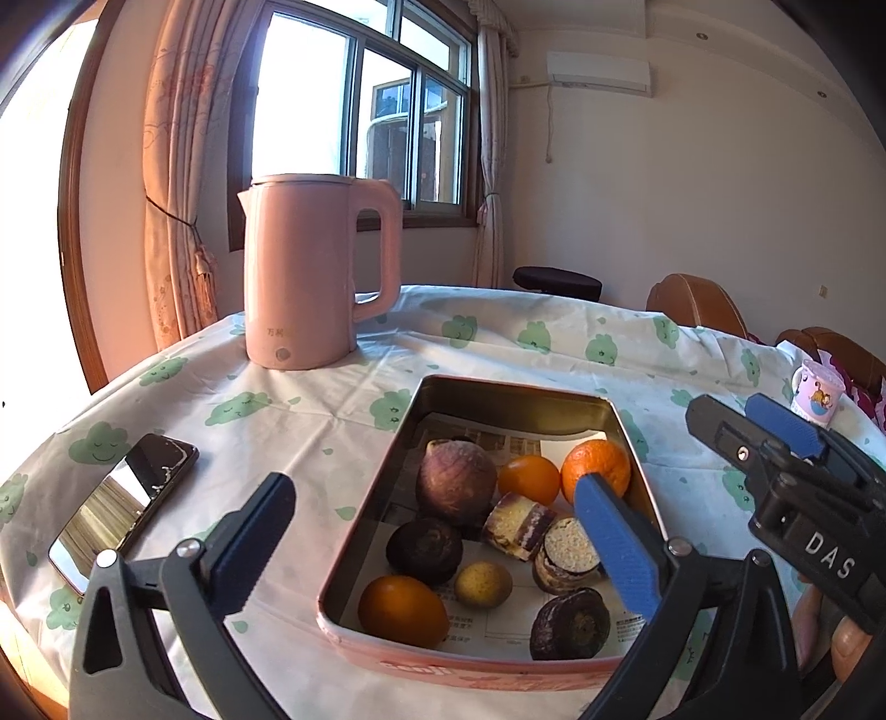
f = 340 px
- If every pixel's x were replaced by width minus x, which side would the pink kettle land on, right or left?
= right
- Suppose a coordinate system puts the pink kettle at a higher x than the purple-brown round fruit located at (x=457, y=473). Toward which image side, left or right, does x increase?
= left
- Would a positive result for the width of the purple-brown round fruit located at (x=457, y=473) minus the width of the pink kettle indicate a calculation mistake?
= yes
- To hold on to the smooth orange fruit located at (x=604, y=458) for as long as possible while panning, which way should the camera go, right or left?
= right
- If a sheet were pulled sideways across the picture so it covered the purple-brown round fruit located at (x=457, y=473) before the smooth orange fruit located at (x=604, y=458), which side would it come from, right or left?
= left
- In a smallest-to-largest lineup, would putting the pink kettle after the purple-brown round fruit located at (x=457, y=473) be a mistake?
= no
